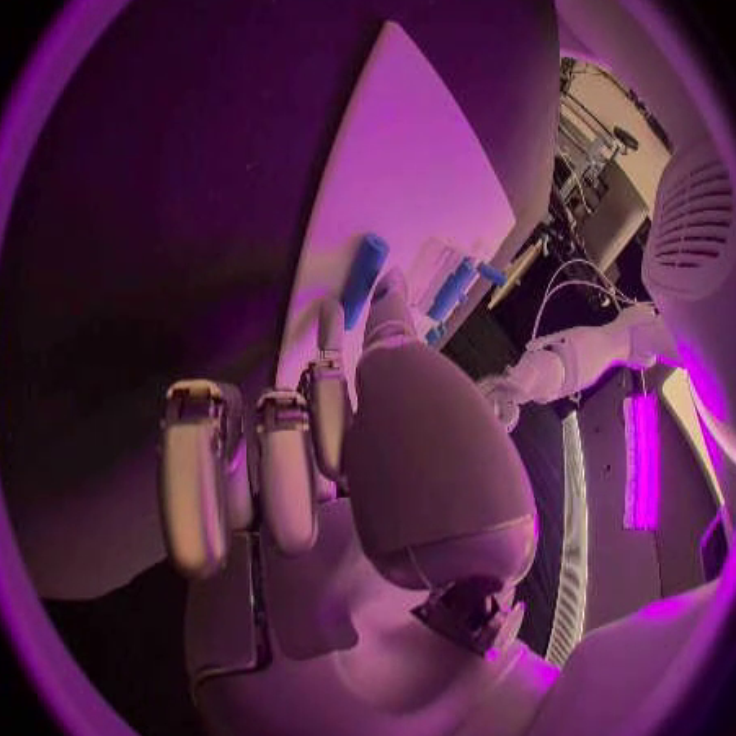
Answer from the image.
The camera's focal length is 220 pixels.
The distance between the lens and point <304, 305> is 11.9 centimeters.
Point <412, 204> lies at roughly 11.8 centimeters from the camera.
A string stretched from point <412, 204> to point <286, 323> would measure 9.4 centimeters.
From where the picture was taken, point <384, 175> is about 9.0 centimeters away.
